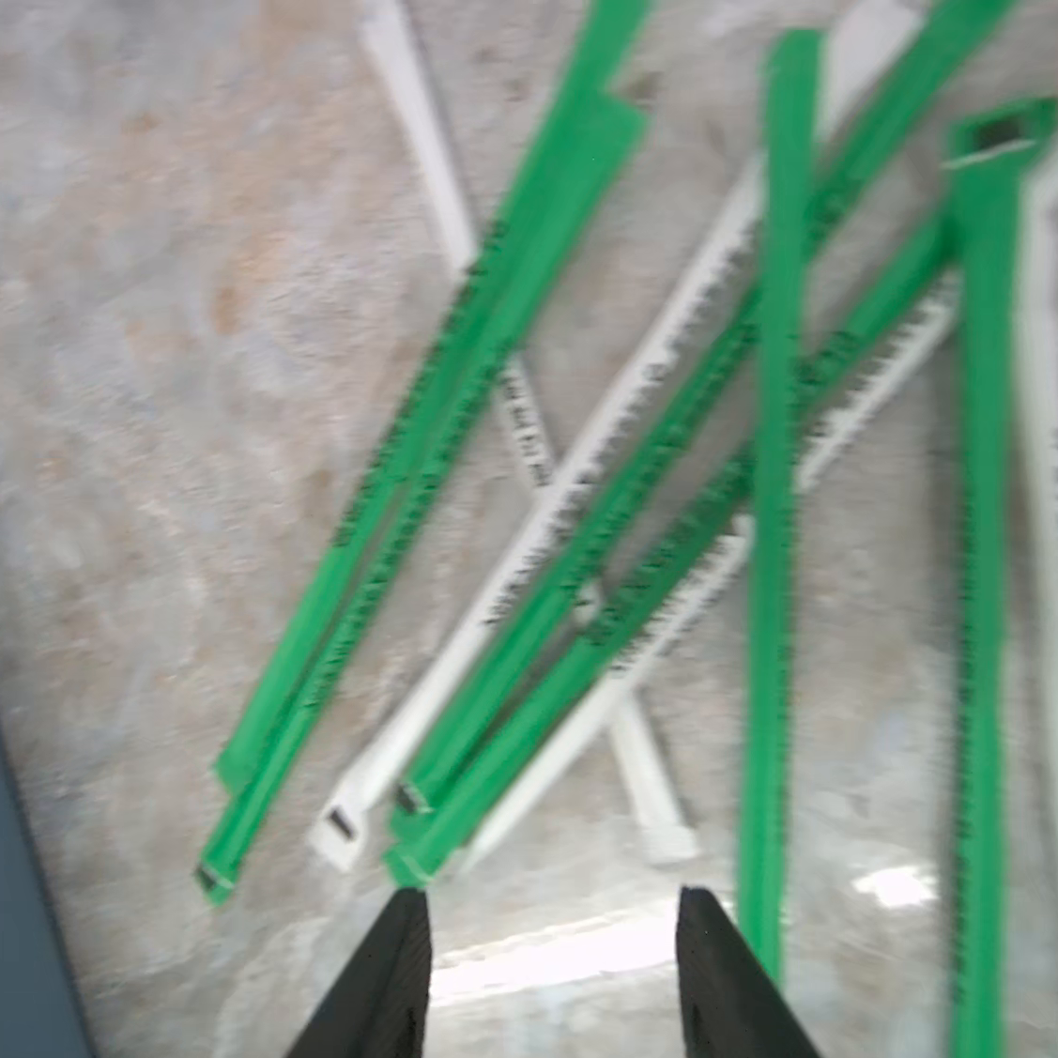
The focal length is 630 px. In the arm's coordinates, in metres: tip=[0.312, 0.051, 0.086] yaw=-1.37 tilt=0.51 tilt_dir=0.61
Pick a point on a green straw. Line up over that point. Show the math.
Green straw: at (795, 56)
Going straight down, the gripper lands at: (632, 775)
Offset right in the picture ~ 0.040 m
Offset up in the picture ~ 0.164 m
Picture right, in the arm's axes = (cos(yaw), sin(yaw)) = (cos(-1.37), sin(-1.37)) = (0.199, -0.980)
Picture up, in the arm's axes = (-sin(yaw), cos(yaw)) = (0.980, 0.199)
Move = offset right * picture right + offset up * picture up = 0.040 * (0.199, -0.980) + 0.164 * (0.980, 0.199) = (0.169, -0.007) m
Target = tip + move = (0.312, 0.051) + (0.169, -0.007) = (0.481, 0.044) m
Distance to move = sqrt(0.169**2 + (-0.007)**2) = 0.169 m
Lined up to begin with (within 0.02 m)? 0.169 >= 0.02, so no
